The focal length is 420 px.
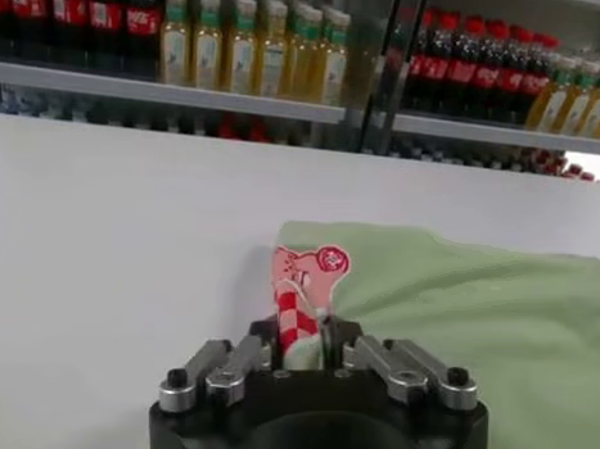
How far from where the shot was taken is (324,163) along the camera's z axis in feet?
1.552

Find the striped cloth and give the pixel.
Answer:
[298,314]

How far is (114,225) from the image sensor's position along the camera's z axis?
0.298 meters

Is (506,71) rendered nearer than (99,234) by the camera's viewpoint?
No

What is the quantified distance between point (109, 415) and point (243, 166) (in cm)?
28.6

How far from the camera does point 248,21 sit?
917 mm

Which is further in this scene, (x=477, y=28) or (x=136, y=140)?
(x=477, y=28)

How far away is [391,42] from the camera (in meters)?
0.884

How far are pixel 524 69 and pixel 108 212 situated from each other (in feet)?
3.712

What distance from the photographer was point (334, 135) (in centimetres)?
109.6

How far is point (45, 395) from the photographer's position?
0.591ft

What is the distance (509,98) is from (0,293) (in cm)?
120.8

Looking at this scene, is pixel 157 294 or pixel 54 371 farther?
pixel 157 294

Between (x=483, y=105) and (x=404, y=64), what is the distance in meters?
0.351

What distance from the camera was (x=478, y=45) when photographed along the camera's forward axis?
1051mm

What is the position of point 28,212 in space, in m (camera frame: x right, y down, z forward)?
(-0.193, -0.009, 0.289)

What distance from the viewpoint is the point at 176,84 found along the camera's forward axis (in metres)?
0.935

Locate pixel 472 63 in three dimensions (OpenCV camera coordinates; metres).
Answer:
(0.425, -0.399, 1.063)
